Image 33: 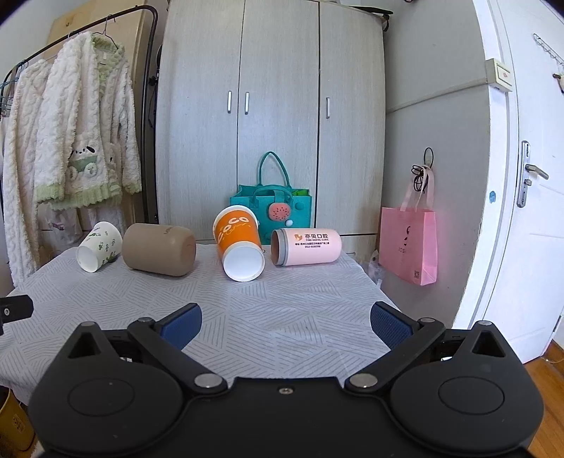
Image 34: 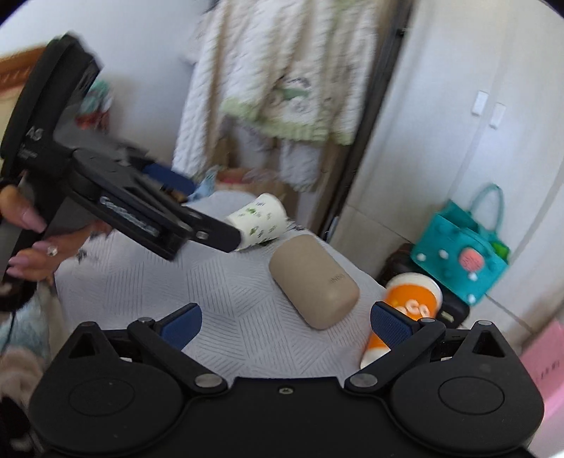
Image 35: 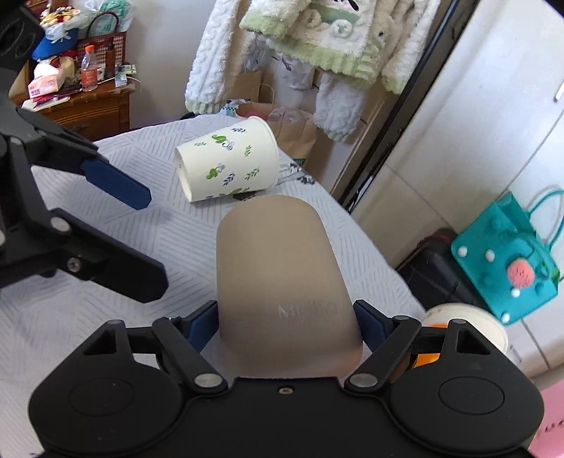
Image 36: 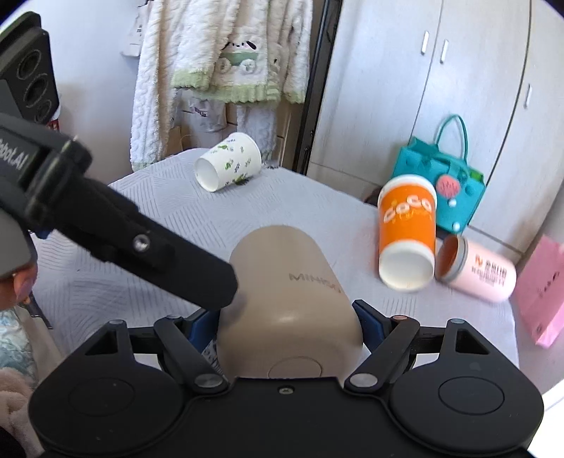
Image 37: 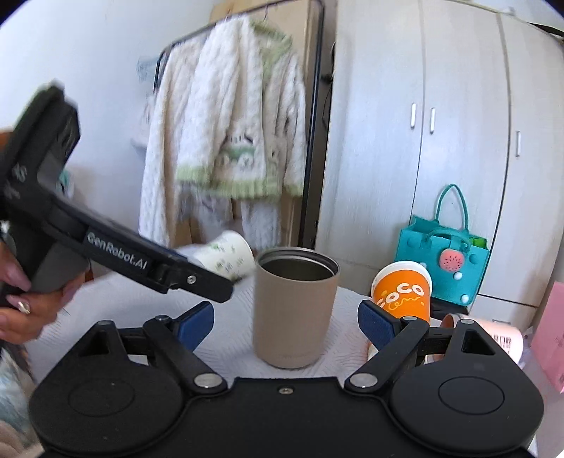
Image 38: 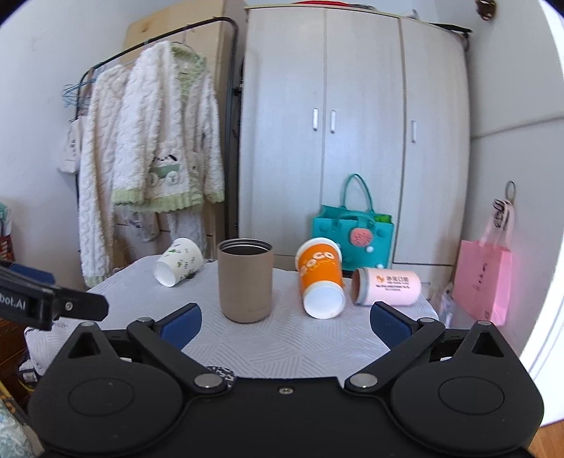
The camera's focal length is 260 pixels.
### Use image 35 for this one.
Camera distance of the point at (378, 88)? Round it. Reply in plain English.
77 cm.

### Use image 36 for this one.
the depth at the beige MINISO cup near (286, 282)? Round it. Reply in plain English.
12 cm, roughly.

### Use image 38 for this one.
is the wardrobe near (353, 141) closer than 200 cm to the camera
Yes.

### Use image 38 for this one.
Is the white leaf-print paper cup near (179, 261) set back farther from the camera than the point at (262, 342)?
Yes.

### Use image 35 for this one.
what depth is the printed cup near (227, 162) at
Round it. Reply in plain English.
Roughly 21 cm from the viewpoint.

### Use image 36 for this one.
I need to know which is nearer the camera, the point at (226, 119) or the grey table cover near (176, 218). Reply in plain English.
The grey table cover near (176, 218).

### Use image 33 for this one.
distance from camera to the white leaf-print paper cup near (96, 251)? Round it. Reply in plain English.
Maybe 36 cm.

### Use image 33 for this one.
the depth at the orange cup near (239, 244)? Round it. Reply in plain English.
36 cm from the camera.

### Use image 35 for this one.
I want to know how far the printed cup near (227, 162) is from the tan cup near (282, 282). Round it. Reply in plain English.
That's roughly 14 cm.

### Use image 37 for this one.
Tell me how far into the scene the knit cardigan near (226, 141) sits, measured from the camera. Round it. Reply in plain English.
Looks like 74 cm.

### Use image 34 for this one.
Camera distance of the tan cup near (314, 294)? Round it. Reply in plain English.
Depth: 30 cm.

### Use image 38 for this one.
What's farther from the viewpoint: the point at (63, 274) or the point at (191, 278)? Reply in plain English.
It would be the point at (63, 274).

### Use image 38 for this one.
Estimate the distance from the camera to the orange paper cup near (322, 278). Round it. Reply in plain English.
Its depth is about 37 cm.

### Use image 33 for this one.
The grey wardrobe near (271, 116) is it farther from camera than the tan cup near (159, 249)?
Yes.

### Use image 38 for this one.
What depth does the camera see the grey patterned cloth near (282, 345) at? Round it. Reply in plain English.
Looks like 31 cm.

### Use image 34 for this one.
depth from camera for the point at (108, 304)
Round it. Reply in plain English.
26 cm.

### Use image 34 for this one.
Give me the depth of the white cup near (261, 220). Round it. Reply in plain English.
Close to 38 cm.

